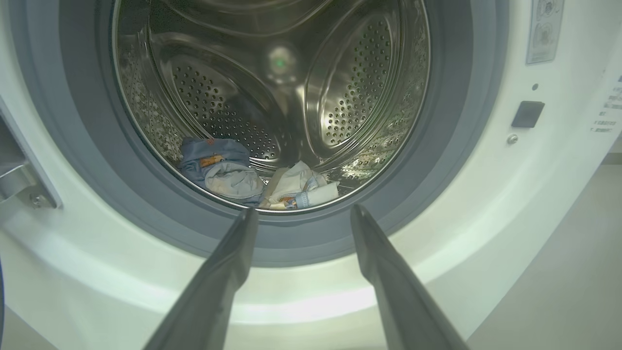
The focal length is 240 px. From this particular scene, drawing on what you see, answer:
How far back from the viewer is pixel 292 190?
0.388 m

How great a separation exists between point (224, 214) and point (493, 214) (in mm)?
291

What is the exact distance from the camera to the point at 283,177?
437 millimetres

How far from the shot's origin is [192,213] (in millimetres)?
249

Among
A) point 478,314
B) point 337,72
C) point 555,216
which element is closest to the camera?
point 555,216

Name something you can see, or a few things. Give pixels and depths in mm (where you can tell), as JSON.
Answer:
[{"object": "steel drum", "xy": [359, 87], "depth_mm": 483}, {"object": "grey gasket", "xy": [438, 184], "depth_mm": 217}, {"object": "clothes", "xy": [252, 177], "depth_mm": 458}, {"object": "metal hinge bracket", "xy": [19, 180]}]

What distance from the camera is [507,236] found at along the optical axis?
0.242 metres

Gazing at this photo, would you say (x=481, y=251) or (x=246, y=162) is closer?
(x=481, y=251)

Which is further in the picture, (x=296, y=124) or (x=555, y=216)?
(x=296, y=124)

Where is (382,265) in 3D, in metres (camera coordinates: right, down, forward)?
(0.021, 0.024, 0.073)

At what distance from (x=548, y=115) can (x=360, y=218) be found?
21.4 centimetres

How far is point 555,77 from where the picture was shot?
0.567 ft

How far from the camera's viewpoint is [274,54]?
44.9cm

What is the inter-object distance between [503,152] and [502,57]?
83 mm

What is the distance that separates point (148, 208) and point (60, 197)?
0.233 feet

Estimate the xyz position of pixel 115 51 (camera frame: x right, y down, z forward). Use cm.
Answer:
(-17.4, -11.9, 19.9)

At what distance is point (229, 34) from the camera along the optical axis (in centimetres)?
42.6

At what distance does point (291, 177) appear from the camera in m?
0.423
